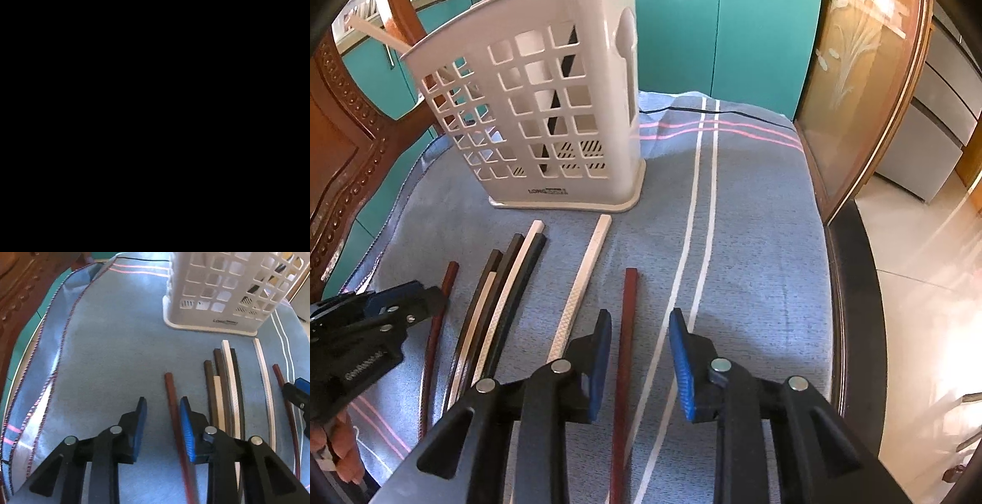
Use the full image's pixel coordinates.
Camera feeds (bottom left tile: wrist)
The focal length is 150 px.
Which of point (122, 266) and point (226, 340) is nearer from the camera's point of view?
point (226, 340)

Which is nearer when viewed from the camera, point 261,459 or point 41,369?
point 261,459

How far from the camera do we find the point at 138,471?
4.23 inches

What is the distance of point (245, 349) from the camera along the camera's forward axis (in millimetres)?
160

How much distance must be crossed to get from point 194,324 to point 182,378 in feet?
0.222

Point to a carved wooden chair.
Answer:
(0, 308)

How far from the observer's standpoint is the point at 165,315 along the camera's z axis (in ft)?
0.560

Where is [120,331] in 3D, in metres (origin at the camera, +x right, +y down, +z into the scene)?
(-0.037, -0.048, 0.153)

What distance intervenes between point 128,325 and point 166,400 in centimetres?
8.9

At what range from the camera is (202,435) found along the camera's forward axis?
0.261 feet

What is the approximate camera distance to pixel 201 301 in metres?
0.132

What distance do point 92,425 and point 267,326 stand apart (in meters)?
0.258

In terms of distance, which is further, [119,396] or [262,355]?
[262,355]

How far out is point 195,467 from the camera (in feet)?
0.363

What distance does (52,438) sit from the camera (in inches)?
3.99

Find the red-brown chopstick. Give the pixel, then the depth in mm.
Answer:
[172, 399], 132 mm

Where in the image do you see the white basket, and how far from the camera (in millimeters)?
(231, 275), 97 millimeters

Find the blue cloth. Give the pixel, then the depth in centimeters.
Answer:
(109, 352), 14.2 centimeters

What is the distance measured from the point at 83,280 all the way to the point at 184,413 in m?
0.227

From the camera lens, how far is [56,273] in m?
0.109

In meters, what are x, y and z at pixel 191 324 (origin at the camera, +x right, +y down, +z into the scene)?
(0.042, -0.061, 0.164)
